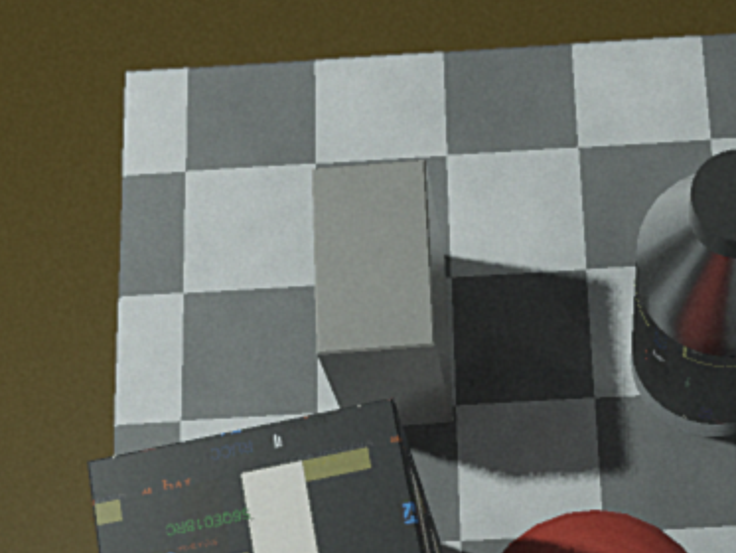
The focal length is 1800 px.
Query: From the viewpoint of this shot, is the bottle at (723, 295) under 81 centimeters away? Reply YES or NO.
Result: YES
Query: Measure how far the box at (381, 289) and the bottle at (723, 295) are from each other.
Result: 11.5 centimeters
Query: What's the range from the camera to the box at (381, 289)?
Result: 59.5 centimeters
Query: Say how much deeper the spot at (36, 417) sits than the spot at (342, 206).
Result: 87.7 centimeters
Query: Guess how far the spot at (326, 158) is from the lens.
Result: 70.9 centimeters
Query: does the spot at (194, 476) sit further than 30 centimeters away from the lens
Reply YES or NO.
Result: YES
Query: Which has the larger distance to the camera, the spot at (606, 188) or the spot at (652, 326)?
Result: the spot at (606, 188)
